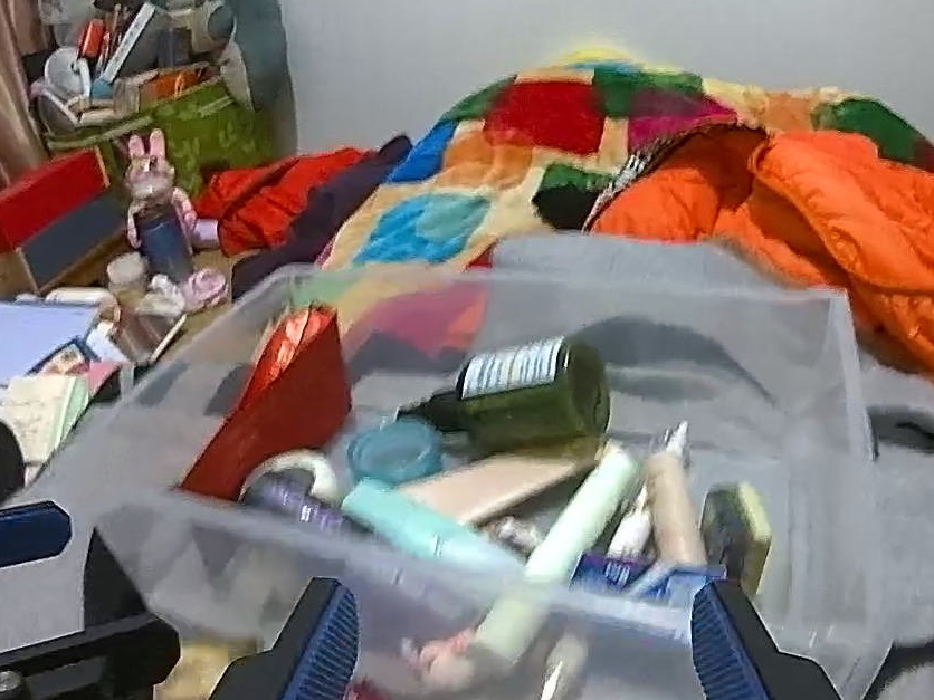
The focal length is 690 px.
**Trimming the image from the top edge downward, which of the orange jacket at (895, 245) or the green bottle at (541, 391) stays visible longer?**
the green bottle

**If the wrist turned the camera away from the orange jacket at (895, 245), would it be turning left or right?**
left

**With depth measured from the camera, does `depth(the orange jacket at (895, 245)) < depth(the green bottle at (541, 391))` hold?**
no

